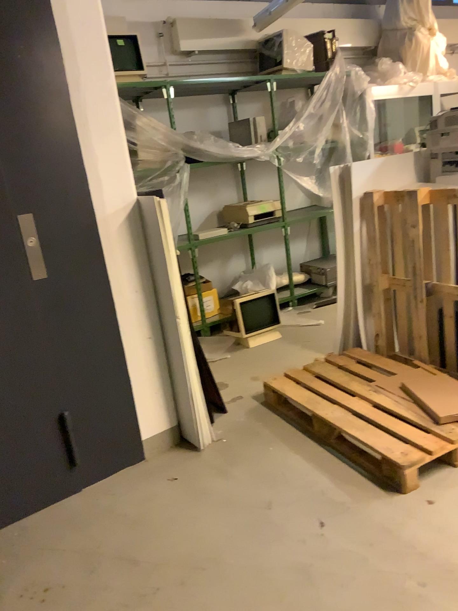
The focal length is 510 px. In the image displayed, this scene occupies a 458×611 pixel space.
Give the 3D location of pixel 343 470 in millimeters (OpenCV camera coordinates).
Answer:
(557, 826, 2445)

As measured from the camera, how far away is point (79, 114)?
235 cm

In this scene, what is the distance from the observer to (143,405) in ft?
9.12

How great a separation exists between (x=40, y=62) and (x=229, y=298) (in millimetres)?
2756

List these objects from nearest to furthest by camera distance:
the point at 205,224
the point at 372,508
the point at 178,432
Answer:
the point at 372,508, the point at 178,432, the point at 205,224

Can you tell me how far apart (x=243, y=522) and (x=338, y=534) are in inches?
16.3

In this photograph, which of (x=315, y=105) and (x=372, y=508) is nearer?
(x=372, y=508)

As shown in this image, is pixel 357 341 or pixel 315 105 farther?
pixel 315 105

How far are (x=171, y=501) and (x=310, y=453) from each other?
75cm

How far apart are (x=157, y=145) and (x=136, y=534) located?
9.45 ft

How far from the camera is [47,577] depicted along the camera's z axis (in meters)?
2.07

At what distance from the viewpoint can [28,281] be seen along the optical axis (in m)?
2.33

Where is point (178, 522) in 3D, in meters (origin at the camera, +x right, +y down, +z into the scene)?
(-0.22, 1.00, 2.28)

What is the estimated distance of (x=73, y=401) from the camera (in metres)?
2.54

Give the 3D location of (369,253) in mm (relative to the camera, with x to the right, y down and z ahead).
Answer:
(958, -309, 3426)

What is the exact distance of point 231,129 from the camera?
468 centimetres

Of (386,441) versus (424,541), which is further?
(386,441)

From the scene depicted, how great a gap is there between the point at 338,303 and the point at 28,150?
2253 mm

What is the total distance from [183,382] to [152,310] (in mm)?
426

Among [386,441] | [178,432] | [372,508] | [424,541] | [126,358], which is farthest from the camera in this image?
[178,432]

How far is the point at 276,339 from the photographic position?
441cm

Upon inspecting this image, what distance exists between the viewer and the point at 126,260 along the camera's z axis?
259 centimetres

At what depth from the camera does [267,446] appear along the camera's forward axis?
109 inches
